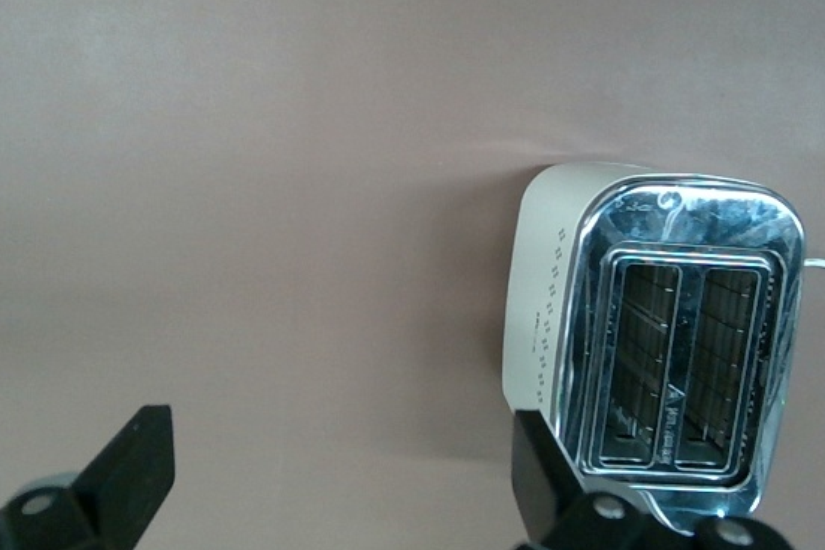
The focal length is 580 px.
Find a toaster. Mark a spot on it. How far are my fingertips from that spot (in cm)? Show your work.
Where the fingertips would meet: pixel (348, 422), depth ≈ 16.4 cm
Toaster: pixel (653, 299), depth ≈ 38.4 cm
Forward = object depth − fingertip depth = 38.4 − 16.4 = 22.0 cm
Right of the fingertips ≈ 18.9 cm
Down from the fingertips ≈ -0.1 cm
Total distance = √(forward² + right² + down²) = √(22.0² + 18.9² + (-0.1)²) = 29.0 cm
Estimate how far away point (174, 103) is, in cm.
52.5
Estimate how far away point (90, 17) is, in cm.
51.4
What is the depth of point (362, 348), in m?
0.559
